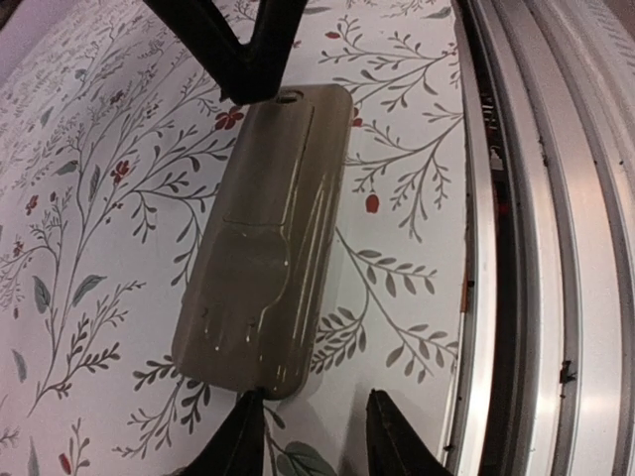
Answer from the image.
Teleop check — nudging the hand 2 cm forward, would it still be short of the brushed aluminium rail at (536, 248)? yes
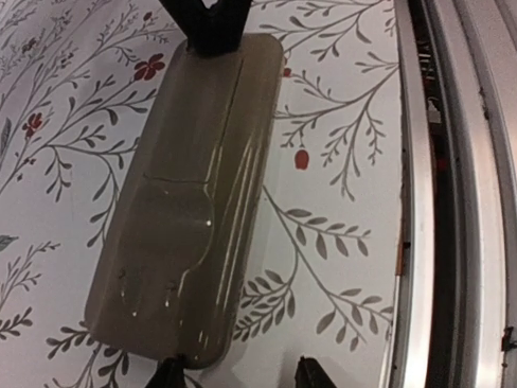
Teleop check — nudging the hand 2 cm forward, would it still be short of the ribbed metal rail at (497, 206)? yes
